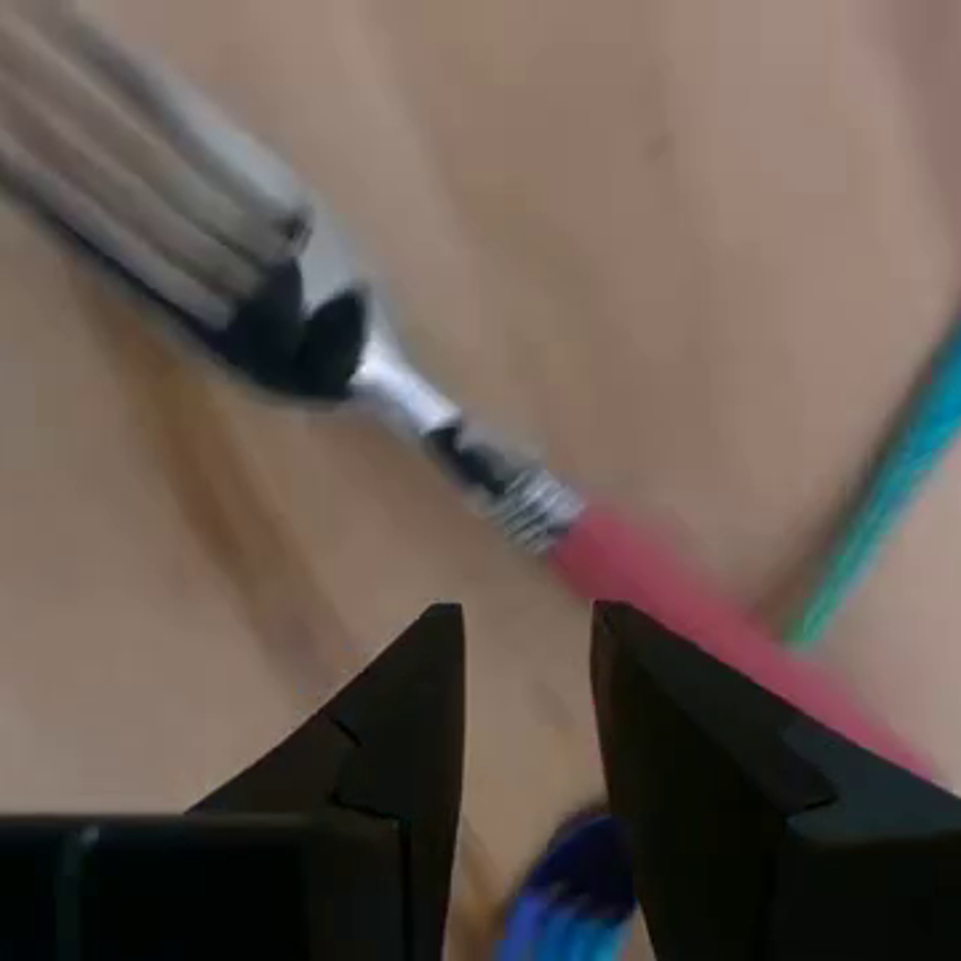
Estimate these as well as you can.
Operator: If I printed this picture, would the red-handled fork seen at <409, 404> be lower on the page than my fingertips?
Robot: No.
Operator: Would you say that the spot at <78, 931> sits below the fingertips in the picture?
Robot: Yes.
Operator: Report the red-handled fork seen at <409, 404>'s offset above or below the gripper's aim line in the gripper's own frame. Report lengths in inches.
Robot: Up: 0.8 inches.
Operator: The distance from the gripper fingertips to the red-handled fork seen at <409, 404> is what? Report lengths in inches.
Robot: 1.6 inches.
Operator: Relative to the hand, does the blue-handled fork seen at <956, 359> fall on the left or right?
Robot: Right.
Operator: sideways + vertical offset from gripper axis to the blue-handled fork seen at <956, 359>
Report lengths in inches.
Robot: Right: 3.2 inches and up: 0.9 inches.
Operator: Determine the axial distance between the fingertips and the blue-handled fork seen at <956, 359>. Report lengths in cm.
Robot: 5.7 centimetres.
